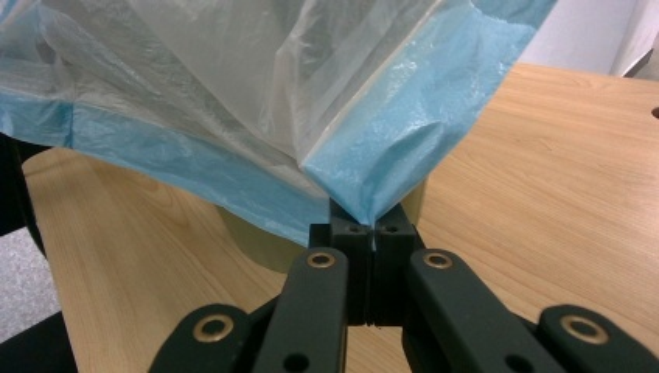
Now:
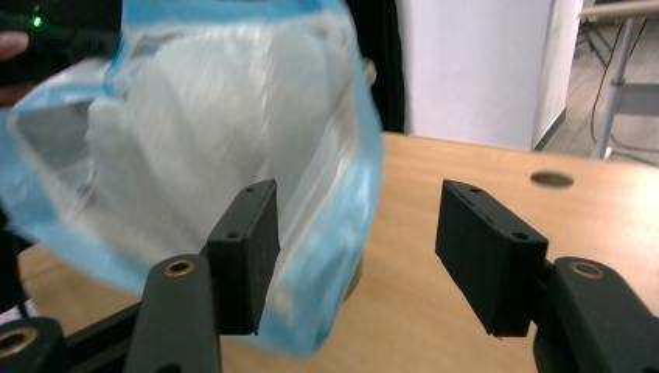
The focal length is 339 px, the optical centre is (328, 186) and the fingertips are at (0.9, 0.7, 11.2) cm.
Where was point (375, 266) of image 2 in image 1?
[438, 205]
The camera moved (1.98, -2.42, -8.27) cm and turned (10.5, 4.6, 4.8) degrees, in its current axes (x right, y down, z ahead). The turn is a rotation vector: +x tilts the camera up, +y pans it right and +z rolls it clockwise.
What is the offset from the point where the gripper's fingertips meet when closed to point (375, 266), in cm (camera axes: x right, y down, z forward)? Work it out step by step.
Same point in image 1: (438, 205)
Lens distortion: small
Corrected for the turn = (438, 205) rotated by (-10.5, -4.6, -4.8) degrees = (415, 259)
Parallax in x = 415 − 375 = 40 px
Pixels from centre = 415 − 328 = 87 px
Depth = (focal length × move right − pixels from centre × move ahead) ÷ parallax = (339 × 1.98 − 87 × (-8.27)) ÷ 40 = (671.22 − (-719.49)) ÷ 40 = 1390.71 ÷ 40 = 34.8 cm
Right of the camera = (x − centre x) × depth ÷ focal length = (375 − 328) × 34.8 ÷ 339 = 4.8 cm
Down from the camera = (y − centre y) × depth ÷ focal length = (266 − 186) × 34.8 ÷ 339 = 8.2 cm
From the fingertips = (right, down, depth) − fingertips = (4.8, 8.2, 34.8) − (0.9, 0.7, 11.2) = (3.9, 7.5, 23.6) cm
Would closing now pinch that exact spot? no
